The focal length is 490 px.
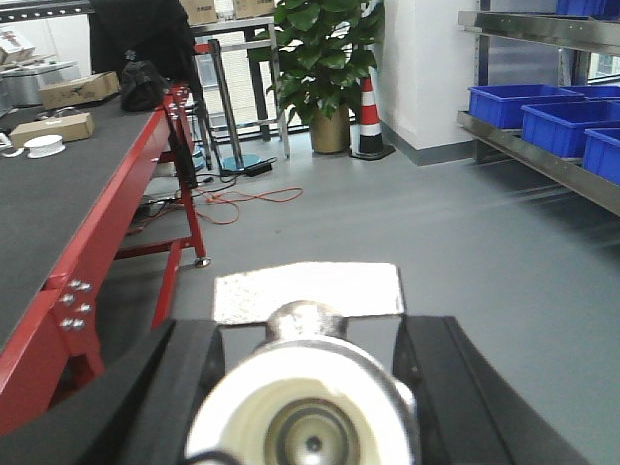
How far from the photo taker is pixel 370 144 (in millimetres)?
3113

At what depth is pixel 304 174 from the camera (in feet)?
9.968

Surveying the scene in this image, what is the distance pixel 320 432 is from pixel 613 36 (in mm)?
1971

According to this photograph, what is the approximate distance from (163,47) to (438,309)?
5.501 feet

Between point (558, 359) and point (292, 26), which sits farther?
point (292, 26)

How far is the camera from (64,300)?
2.603 ft

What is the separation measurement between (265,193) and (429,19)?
1284mm

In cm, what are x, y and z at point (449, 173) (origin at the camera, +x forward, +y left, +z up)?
(278.9, -78.4, 33.3)

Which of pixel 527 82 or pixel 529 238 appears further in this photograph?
pixel 527 82

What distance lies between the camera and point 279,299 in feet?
0.412

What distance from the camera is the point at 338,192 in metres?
2.748

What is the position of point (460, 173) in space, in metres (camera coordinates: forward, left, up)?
(2.771, -0.839, 0.330)

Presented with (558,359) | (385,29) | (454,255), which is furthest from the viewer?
(385,29)

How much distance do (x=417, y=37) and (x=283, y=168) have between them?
111.9 centimetres

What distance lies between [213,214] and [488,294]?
1.490m

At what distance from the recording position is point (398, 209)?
250.0 centimetres

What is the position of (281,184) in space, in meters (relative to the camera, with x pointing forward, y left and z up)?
(2.940, 0.170, 0.287)

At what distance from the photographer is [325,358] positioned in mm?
97

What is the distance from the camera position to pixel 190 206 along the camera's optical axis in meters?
2.126

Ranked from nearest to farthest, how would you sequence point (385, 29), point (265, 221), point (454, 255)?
point (454, 255), point (265, 221), point (385, 29)

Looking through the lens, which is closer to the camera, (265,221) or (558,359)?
(558,359)

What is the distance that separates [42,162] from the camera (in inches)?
57.06

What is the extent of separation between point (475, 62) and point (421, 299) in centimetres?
148.2
